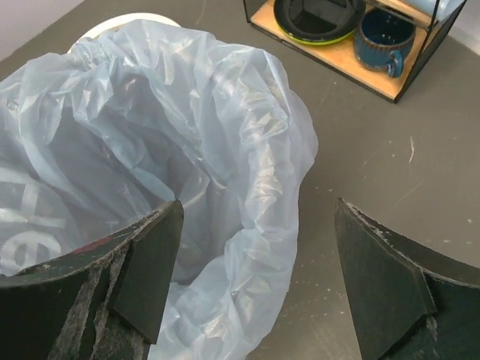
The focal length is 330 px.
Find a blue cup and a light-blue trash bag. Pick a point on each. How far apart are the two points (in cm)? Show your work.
Blue cup: at (385, 37), depth ≈ 47.0 cm
Light-blue trash bag: at (155, 113), depth ≈ 27.4 cm
Gap across the image ≈ 30.1 cm
Depth gap = 47.0 − 27.4 = 19.6 cm
Distance = √(gap across the image² + depth gap²) = √(30.1² + 19.6²) = 35.9 cm
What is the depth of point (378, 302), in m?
0.094
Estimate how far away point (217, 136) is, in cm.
26.2
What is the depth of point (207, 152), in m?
0.285
